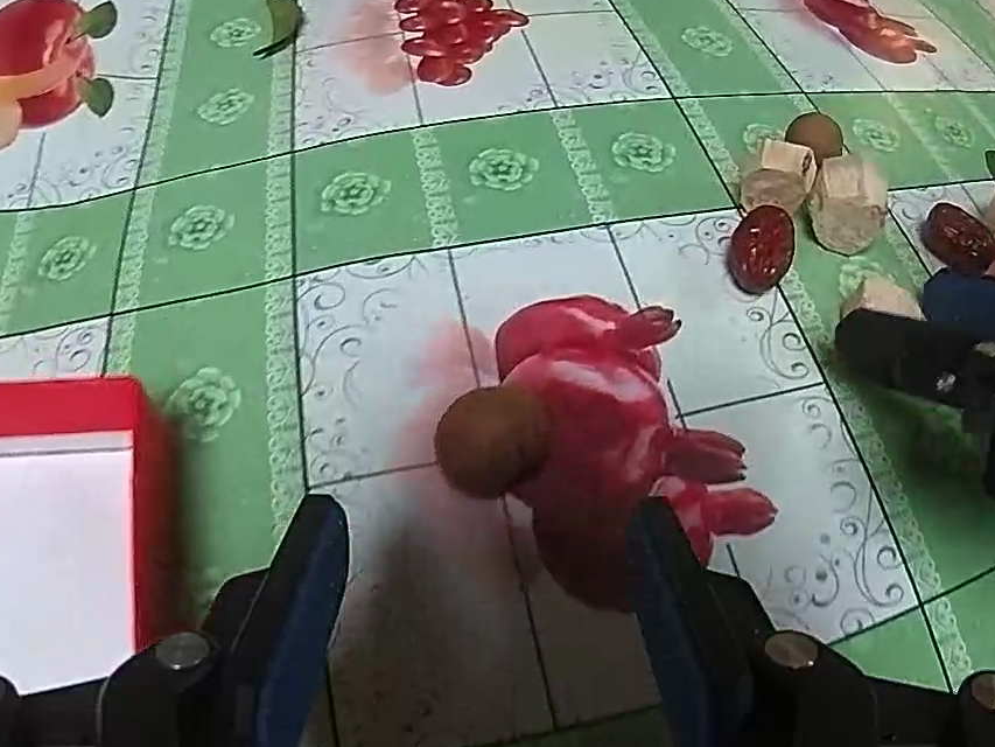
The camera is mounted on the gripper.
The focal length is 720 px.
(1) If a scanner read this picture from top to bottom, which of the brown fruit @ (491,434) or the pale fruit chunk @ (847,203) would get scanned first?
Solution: the pale fruit chunk
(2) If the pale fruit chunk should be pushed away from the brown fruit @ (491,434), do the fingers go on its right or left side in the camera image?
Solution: left
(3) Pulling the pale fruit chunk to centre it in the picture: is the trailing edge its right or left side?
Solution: right
